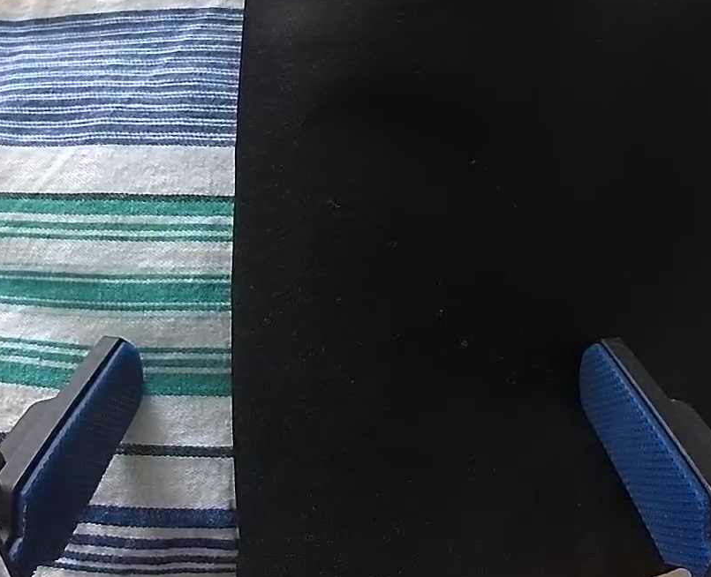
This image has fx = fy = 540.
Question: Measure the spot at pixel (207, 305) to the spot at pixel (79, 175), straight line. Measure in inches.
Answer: My estimate is 2 inches.

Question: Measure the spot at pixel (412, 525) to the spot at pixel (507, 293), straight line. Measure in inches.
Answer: My estimate is 2 inches.

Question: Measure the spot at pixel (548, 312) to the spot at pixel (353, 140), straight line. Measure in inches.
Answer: My estimate is 2 inches.

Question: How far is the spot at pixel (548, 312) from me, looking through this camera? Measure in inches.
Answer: The depth is 5 inches.

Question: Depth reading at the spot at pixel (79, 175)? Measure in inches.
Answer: Somewhere near 5 inches.

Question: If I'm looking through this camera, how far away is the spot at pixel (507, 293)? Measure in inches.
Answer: Roughly 4 inches from the viewpoint.

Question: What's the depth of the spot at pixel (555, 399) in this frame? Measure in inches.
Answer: Roughly 4 inches.

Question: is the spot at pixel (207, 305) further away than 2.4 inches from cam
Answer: Yes.

